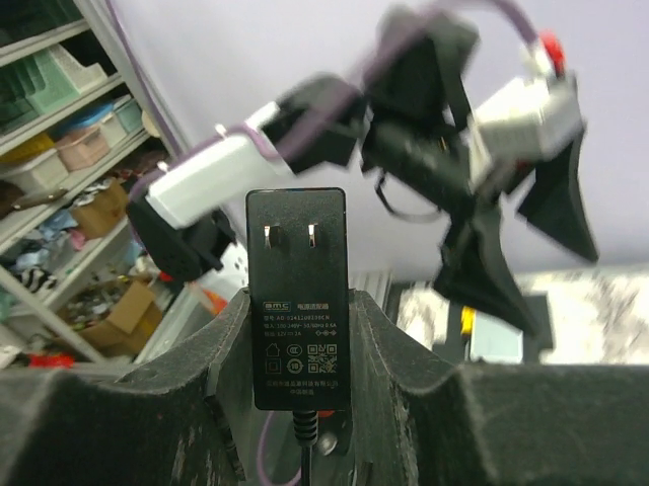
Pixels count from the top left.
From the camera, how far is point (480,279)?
Approx. 28.7 cm.
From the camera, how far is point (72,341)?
Approx. 196.2 cm.
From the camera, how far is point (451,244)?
Approx. 31.0 cm.
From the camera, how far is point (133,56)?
Approx. 66.0 cm.
